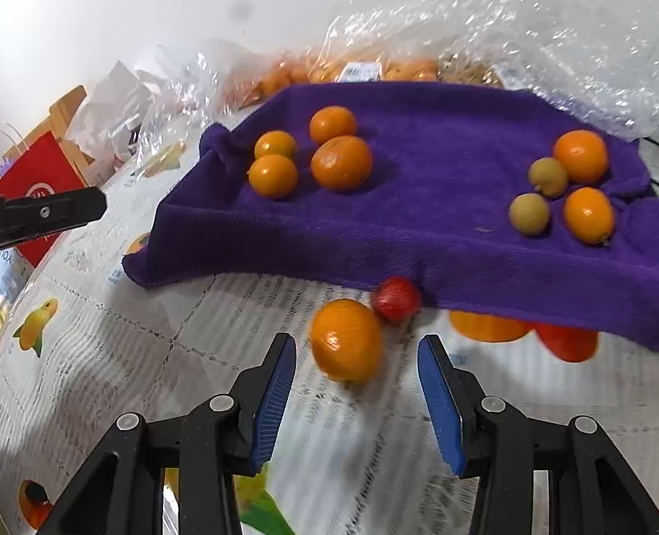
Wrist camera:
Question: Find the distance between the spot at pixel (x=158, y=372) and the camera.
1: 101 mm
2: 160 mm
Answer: 2

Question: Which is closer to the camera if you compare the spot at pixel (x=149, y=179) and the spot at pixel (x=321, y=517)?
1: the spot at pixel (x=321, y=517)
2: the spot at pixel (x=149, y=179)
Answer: 1

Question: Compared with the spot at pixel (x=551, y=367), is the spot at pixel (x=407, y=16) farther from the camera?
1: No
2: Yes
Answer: 2

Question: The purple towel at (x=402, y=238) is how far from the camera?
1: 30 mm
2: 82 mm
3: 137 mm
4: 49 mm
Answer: 3

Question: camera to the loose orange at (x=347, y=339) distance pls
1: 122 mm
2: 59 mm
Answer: 1

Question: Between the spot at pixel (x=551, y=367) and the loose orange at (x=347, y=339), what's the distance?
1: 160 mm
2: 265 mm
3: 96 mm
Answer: 3

